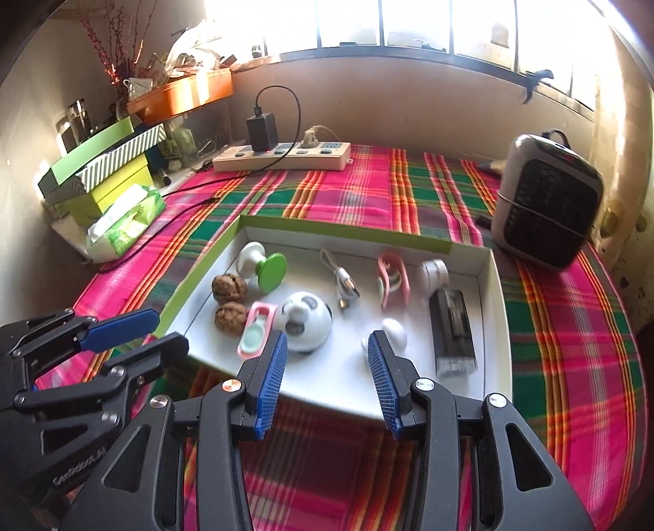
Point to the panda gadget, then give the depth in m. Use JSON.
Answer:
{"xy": [306, 320], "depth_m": 0.167}

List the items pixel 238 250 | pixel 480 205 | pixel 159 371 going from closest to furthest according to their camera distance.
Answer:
pixel 159 371 → pixel 238 250 → pixel 480 205

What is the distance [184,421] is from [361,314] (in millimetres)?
148

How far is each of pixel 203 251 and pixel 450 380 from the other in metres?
0.268

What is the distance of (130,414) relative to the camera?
0.068 metres

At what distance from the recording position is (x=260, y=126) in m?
0.366

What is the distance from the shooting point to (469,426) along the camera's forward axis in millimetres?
62

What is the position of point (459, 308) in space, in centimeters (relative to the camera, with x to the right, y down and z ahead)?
(9.6, 2.5, 16.0)

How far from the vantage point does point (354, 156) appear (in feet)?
1.369

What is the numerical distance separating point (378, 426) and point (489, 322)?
0.111 metres

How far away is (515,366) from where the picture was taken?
5.66 inches

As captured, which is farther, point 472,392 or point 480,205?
point 480,205

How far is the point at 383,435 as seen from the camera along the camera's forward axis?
0.421 feet

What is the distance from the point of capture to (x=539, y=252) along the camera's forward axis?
0.621ft

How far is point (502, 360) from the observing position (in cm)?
12.4

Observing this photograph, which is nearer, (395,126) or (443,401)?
(443,401)

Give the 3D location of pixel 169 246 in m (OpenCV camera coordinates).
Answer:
(-0.198, -0.035, 0.274)

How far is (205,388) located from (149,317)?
65 millimetres
